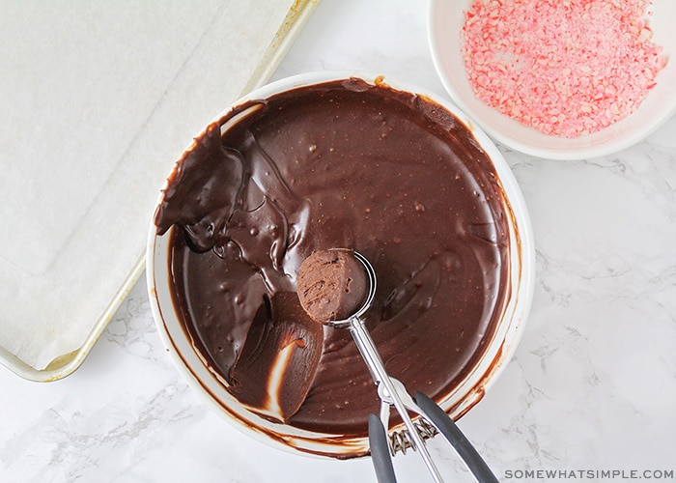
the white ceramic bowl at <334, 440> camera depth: 51.2 cm
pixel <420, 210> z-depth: 50.5 cm
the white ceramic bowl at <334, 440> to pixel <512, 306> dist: 11.9 cm
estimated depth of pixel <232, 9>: 52.8 cm
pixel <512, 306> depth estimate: 50.5 cm
